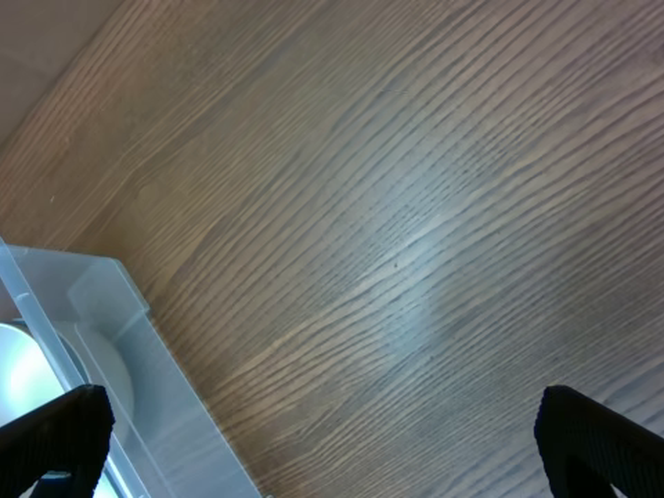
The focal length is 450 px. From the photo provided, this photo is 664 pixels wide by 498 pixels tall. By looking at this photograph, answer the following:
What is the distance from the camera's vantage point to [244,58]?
41.1 cm

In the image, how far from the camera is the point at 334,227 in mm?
381

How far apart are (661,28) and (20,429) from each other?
0.410m

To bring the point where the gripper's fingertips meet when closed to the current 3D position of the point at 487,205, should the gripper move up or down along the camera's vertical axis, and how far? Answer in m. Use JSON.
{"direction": "up", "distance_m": 0.068}

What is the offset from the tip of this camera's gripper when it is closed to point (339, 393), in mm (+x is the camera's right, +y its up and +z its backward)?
(9, -87, -282)

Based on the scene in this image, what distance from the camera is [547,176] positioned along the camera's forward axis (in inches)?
13.09

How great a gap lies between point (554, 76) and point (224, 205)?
288mm

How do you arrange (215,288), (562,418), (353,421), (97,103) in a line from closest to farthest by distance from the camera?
1. (562,418)
2. (353,421)
3. (215,288)
4. (97,103)

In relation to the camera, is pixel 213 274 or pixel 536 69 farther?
pixel 213 274

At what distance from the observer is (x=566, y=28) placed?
331 millimetres

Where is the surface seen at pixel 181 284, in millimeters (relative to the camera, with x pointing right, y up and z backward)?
(-144, -34, -426)

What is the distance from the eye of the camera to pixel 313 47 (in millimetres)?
390

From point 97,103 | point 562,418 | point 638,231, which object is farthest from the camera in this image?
point 97,103

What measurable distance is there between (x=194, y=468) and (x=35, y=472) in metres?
0.372

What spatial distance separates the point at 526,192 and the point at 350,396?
0.212m

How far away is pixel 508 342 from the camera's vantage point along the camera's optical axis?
338 mm

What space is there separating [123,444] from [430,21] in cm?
38.9

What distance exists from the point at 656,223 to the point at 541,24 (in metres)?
0.165

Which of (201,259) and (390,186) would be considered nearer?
(390,186)

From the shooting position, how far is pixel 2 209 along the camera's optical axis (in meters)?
0.503

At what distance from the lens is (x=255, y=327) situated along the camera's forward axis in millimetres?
401

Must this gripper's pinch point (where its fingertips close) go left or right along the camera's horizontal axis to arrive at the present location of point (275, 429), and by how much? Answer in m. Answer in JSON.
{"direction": "left", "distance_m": 0.046}

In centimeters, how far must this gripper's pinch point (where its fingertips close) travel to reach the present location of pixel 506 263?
28.0

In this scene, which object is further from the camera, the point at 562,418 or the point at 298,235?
the point at 298,235

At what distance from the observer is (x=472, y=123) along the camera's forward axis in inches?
13.74

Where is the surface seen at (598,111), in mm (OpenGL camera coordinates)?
(189, 98, -323)

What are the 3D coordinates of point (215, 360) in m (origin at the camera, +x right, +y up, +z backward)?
(-0.109, -0.103, -0.413)
